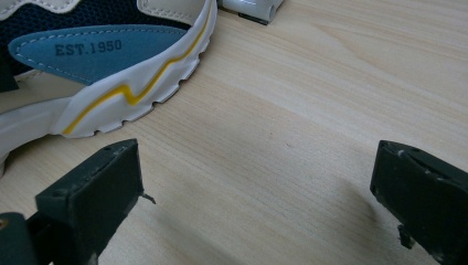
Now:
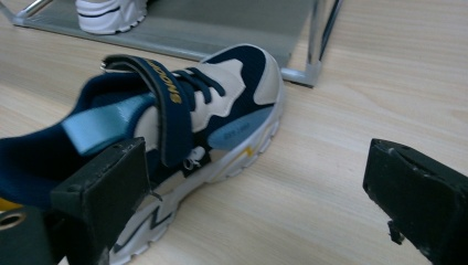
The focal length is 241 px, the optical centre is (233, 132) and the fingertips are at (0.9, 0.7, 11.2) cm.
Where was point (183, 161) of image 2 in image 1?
out of view
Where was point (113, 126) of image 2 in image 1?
out of view
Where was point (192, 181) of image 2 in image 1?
[5, 125]
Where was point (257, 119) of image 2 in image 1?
[143, 40]
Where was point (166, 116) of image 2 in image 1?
out of view
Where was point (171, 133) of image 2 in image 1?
out of view
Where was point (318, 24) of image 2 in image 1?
out of view
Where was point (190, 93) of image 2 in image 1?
out of view
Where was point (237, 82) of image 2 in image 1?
out of view
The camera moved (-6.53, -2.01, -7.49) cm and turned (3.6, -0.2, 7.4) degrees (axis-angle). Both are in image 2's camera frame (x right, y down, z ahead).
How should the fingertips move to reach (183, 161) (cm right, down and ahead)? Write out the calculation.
Match in image 1: out of view, so can't triangulate
Depth ≈ 15.3 cm
Right of the camera = (x − centre x) × depth / focal length = (183 − 233) × 15.3 / 241 = -3.2 cm
Down from the camera = (y − centre y) × depth / focal length = (161 − 132) × 15.3 / 241 = 1.8 cm
From the fingertips = (right, down, depth) − fingertips = (-3.2, 1.8, 15.3) − (0.9, 0.7, 11.2) = (-4.1, 1.1, 4.1) cm
Is that point where the fingertips would close? no
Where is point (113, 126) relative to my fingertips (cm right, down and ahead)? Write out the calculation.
Match in image 1: out of view, so can't triangulate
Depth ≈ 11.9 cm
Right of the camera = (x − centre x) × depth / focal length = (113 − 233) × 11.9 / 241 = -5.9 cm
Down from the camera = (y − centre y) × depth / focal length = (126 − 132) × 11.9 / 241 = -0.3 cm
From the fingertips = (right, down, depth) − fingertips = (-5.9, -0.3, 11.9) − (0.9, 0.7, 11.2) = (-6.8, -1.0, 0.7) cm
Is that point where the fingertips would close? no
